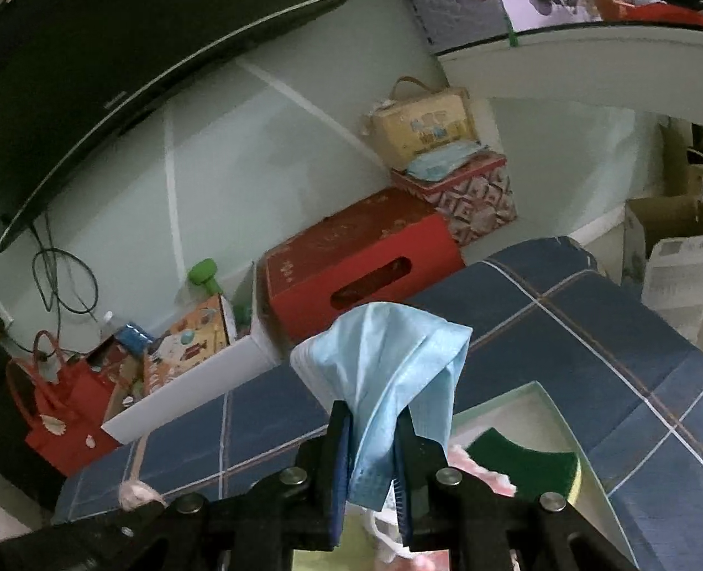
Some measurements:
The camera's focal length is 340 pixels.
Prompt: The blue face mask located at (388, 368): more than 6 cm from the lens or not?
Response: Yes

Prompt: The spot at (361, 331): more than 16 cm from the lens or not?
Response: No

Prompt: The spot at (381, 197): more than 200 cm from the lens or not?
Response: No

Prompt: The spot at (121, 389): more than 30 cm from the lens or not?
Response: Yes

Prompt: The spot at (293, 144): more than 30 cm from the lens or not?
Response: Yes

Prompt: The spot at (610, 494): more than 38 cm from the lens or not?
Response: No

